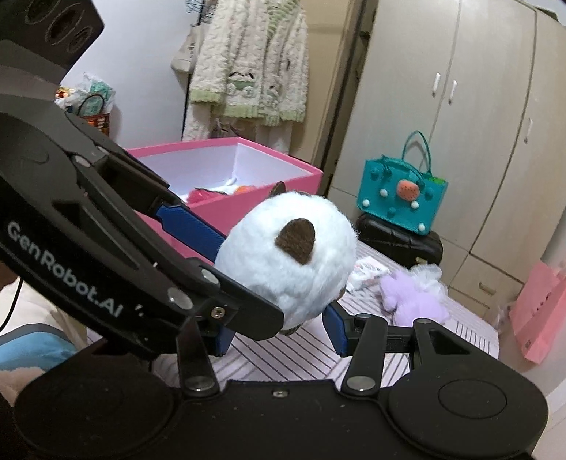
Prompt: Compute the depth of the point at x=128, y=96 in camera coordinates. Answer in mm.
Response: 1175

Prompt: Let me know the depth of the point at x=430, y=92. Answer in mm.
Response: 867

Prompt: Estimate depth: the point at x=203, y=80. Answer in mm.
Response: 869

